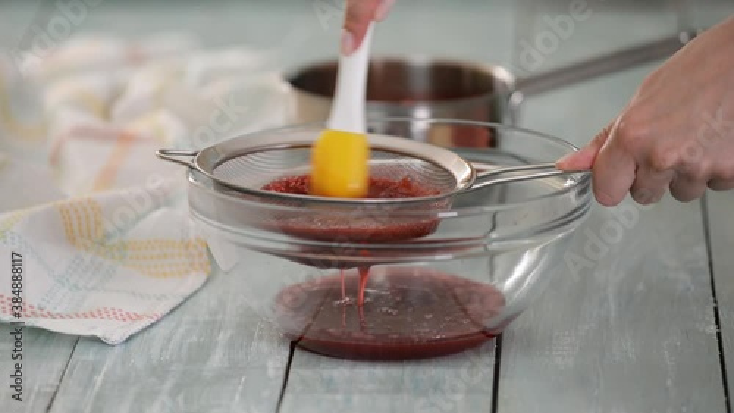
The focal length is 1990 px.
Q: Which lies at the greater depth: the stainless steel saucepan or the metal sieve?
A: stainless steel saucepan
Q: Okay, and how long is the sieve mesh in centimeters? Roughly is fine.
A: 14
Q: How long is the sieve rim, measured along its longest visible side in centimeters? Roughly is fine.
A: 16
